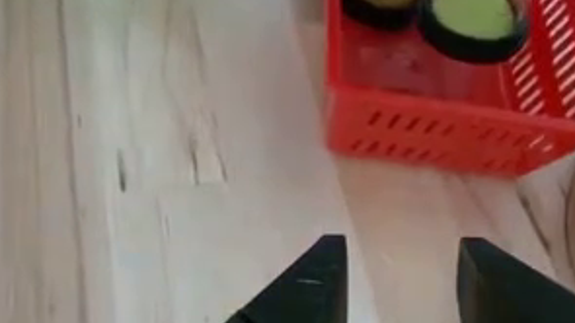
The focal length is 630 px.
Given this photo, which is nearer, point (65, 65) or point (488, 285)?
point (488, 285)

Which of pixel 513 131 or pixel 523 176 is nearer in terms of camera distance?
pixel 513 131

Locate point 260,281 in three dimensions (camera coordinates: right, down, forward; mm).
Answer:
(-9, 42, 225)

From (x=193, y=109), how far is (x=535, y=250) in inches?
5.88

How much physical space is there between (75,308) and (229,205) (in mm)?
62

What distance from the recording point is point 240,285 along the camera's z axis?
222 millimetres

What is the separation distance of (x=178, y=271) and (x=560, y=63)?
0.578 ft

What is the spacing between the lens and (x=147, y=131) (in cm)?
24.7

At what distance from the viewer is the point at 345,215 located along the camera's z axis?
244 mm

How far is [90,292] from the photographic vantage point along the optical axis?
0.696ft

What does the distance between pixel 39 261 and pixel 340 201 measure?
108 mm

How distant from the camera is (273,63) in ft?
0.907

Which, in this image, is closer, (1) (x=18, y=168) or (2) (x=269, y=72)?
(1) (x=18, y=168)

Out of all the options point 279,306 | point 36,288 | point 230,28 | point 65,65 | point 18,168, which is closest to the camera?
point 279,306

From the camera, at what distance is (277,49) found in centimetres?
28.1

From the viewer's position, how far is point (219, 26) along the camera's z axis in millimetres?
282

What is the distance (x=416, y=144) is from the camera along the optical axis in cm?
24.2

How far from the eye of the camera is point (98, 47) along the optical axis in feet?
0.866

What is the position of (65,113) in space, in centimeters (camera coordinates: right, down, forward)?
(-8.3, -1.8, 24.5)

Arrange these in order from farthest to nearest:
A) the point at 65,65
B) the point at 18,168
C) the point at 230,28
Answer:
the point at 230,28 → the point at 65,65 → the point at 18,168

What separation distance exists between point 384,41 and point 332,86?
95mm

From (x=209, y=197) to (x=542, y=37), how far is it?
0.163 metres

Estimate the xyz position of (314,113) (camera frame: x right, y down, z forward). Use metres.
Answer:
(0.012, -0.020, 0.267)
